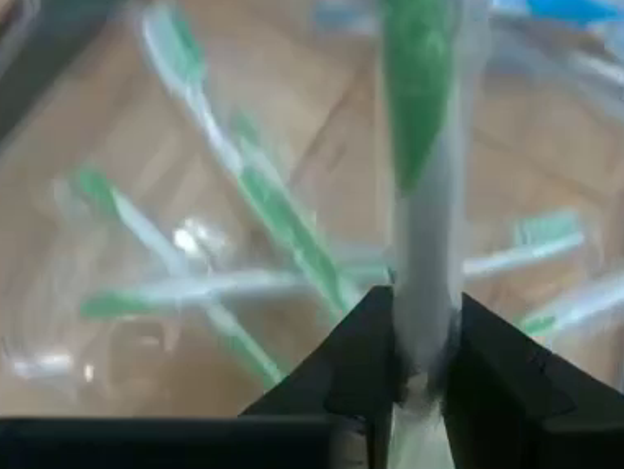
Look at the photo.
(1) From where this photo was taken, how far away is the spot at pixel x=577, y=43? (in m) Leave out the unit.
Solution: 0.231
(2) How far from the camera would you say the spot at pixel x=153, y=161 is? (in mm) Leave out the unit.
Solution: 212
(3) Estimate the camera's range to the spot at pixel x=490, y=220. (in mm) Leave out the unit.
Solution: 233
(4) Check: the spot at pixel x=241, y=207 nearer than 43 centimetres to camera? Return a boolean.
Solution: true
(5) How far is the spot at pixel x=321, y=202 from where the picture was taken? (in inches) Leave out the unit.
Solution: 8.7
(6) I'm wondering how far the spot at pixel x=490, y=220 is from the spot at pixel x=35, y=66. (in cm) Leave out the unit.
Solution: 19.2
